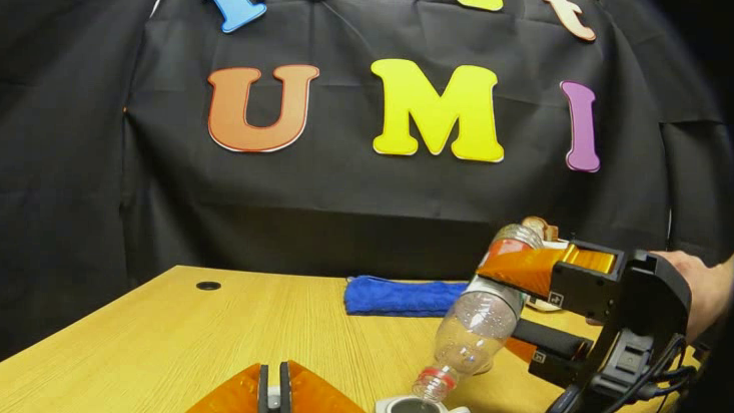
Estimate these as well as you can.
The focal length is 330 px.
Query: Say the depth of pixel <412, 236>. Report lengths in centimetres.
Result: 76.5 centimetres
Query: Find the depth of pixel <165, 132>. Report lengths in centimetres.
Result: 72.2 centimetres
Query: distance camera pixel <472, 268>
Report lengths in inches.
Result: 30.7 inches
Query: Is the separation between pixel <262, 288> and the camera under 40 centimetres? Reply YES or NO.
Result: NO
